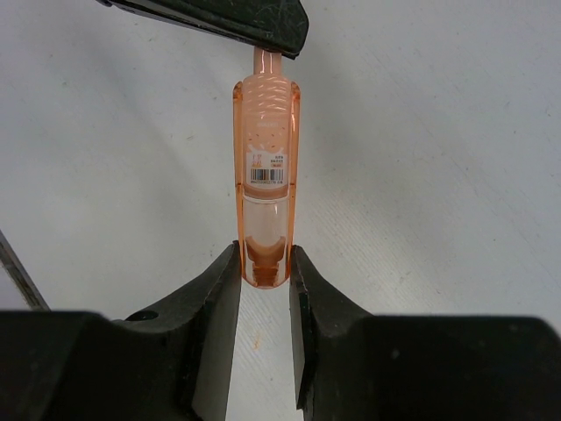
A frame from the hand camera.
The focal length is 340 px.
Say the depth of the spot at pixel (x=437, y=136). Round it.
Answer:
31 centimetres from the camera.
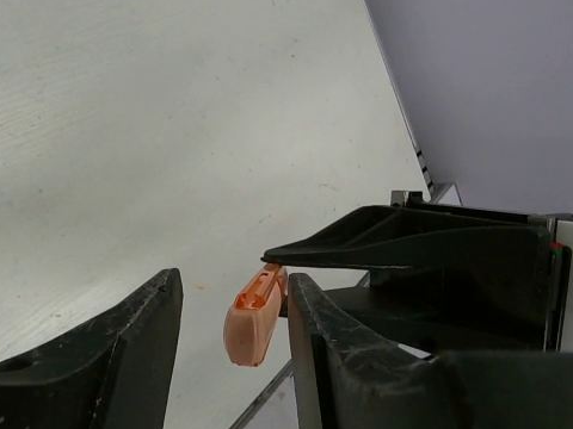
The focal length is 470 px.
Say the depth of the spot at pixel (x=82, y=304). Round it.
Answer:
37 centimetres from the camera.
